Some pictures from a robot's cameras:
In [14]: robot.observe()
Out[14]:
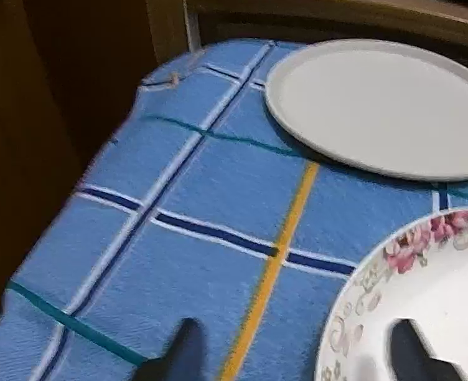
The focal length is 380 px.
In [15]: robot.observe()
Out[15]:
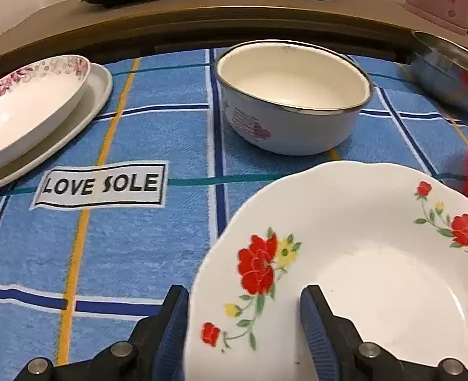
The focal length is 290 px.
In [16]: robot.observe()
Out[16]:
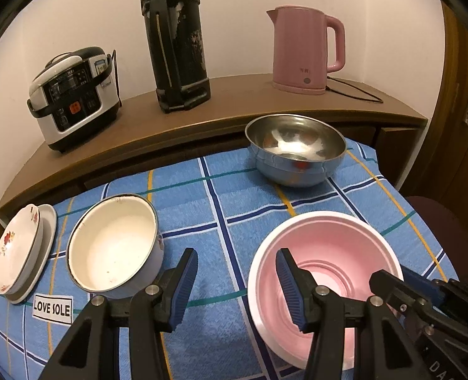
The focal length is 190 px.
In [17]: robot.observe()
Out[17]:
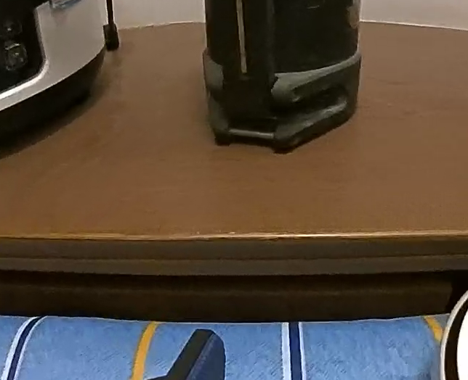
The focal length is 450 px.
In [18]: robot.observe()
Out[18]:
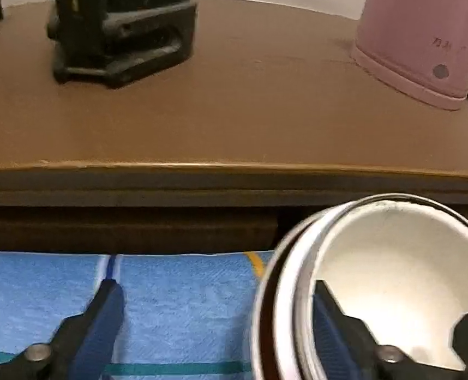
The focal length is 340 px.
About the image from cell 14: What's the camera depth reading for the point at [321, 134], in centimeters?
Estimated at 24.9 centimeters.
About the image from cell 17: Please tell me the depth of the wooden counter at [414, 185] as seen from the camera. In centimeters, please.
I'd say 24.7 centimeters.
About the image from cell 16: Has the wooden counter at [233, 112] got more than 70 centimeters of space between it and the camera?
No.
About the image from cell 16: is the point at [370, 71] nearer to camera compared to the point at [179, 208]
No.
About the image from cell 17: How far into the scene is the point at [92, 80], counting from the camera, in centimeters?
37.4 centimeters, roughly.
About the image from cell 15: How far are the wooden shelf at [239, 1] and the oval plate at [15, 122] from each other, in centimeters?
They're about 29.4 centimeters apart.
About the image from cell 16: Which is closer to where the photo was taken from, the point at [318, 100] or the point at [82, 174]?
The closer one is the point at [82, 174].
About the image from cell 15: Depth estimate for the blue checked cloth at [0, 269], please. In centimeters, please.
13.2 centimeters, roughly.
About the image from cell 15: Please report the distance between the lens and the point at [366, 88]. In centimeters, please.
Estimated at 17.0 centimeters.
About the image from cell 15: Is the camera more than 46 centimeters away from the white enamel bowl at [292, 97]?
No.
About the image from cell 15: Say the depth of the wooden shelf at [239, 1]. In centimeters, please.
Around 31.9 centimeters.
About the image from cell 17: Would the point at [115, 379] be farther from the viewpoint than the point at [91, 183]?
No.
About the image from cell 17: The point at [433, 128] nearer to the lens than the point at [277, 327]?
No.
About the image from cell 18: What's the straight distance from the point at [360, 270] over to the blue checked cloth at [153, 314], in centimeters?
Looks like 9.7 centimeters.
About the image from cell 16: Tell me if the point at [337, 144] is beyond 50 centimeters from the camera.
No.
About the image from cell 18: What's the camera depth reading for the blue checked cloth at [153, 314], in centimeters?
That's 14.7 centimeters.
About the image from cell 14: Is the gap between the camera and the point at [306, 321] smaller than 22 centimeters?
Yes.
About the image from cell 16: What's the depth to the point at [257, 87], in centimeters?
Its depth is about 44.8 centimeters.
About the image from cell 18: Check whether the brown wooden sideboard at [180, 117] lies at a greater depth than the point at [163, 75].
No.
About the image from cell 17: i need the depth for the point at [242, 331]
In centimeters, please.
Somewhere near 23.3 centimeters.
